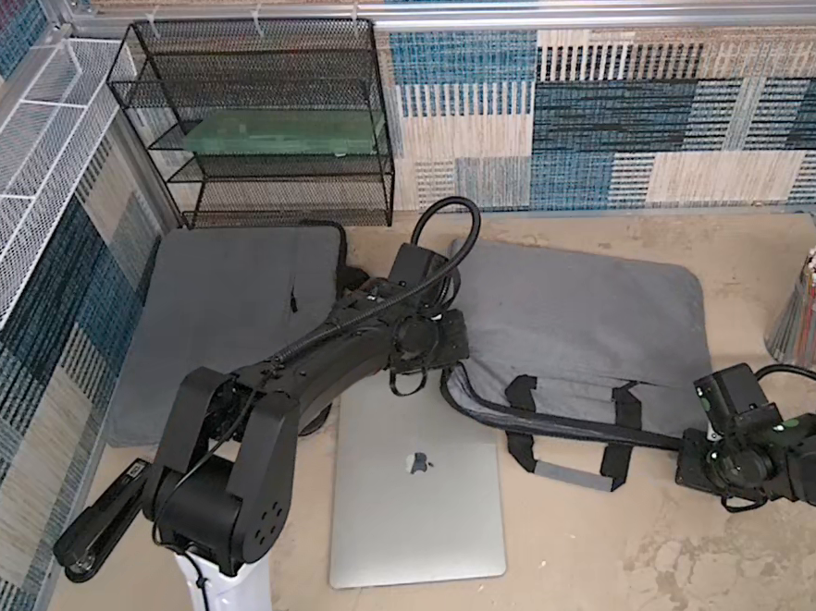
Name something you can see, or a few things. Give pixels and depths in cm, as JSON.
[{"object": "black wire mesh shelf", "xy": [248, 125], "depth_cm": 99.7}, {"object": "green mat on shelf", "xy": [216, 130], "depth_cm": 100.7}]
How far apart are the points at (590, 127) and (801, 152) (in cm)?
36.7
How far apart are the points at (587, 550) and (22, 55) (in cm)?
93.9
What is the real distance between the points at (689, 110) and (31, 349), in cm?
99.5
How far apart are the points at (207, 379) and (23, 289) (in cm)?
31.2
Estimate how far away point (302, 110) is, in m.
1.096
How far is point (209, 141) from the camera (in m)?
0.944
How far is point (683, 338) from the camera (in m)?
1.043
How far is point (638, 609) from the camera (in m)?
0.828
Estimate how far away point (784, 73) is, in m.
1.070
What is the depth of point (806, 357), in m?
1.019
